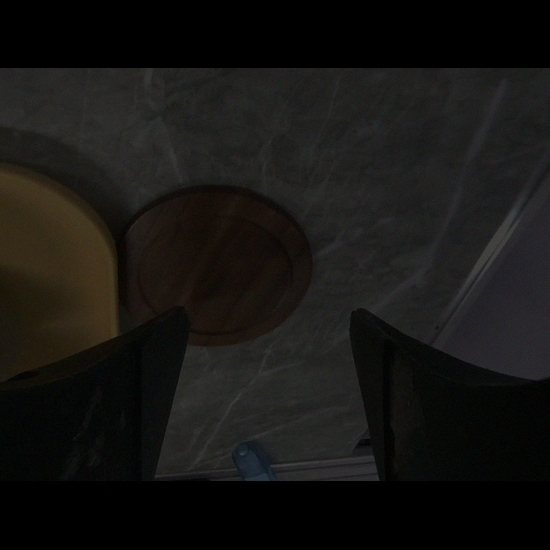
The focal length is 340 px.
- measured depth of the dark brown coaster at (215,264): 15.2 cm
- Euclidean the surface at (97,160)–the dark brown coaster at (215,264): 6.1 cm
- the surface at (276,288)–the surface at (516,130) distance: 12.6 cm
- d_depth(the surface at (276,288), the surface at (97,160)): 4.7 cm
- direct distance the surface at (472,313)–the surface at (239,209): 18.8 cm
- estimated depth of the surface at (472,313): 23.4 cm
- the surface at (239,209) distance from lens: 13.6 cm
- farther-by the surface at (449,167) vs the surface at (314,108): 2.5 cm
